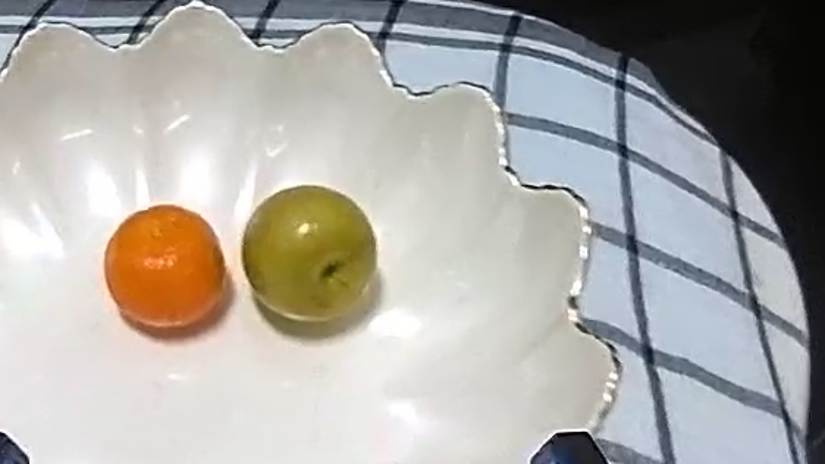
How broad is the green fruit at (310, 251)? ~4.6 centimetres
